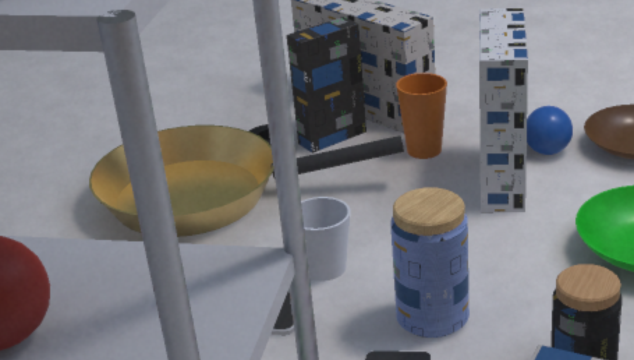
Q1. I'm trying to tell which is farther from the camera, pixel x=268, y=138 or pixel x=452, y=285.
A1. pixel x=268, y=138

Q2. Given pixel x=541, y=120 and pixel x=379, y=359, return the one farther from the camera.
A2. pixel x=541, y=120

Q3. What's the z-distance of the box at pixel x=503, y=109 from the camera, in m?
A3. 1.29

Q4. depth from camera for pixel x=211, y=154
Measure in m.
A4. 1.54

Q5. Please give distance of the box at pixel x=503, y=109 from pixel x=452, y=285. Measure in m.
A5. 0.27

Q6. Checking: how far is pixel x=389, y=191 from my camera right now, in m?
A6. 1.43

